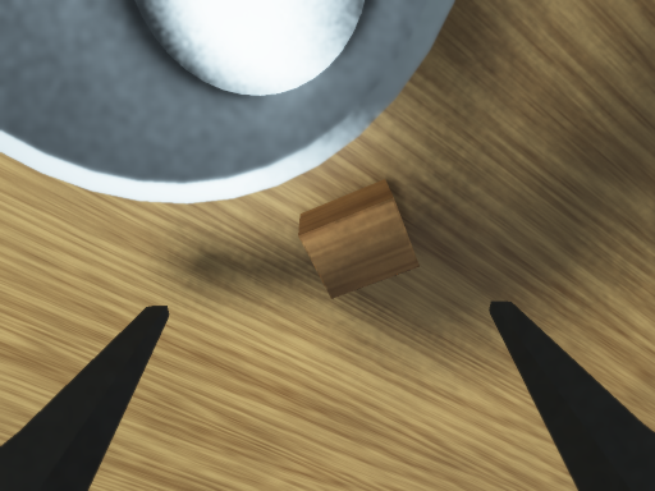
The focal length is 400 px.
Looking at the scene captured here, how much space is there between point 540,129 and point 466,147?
0.028 metres

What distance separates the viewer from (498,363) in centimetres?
20.8

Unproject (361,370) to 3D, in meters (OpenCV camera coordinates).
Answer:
(0.018, 0.064, 0.208)

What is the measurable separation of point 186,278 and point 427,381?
134 millimetres

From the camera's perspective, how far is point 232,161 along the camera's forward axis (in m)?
0.067

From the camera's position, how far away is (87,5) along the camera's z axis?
9.8 centimetres

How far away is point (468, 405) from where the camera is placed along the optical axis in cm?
22.2

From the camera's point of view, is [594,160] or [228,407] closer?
[594,160]

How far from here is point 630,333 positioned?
20.0 centimetres

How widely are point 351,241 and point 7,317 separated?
0.545 feet

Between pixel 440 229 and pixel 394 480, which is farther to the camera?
pixel 394 480

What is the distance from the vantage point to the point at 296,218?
0.545ft

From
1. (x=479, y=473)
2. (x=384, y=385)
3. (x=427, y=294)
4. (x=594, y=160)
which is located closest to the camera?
(x=594, y=160)

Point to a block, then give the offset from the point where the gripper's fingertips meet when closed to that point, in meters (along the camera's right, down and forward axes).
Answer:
(357, 239), offset (0.011, -0.023, 0.016)

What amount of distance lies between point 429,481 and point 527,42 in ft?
0.815

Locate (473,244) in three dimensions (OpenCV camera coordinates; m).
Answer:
(0.064, 0.000, 0.174)

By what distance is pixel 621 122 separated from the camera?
0.151 m

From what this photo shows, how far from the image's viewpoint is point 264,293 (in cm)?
18.4
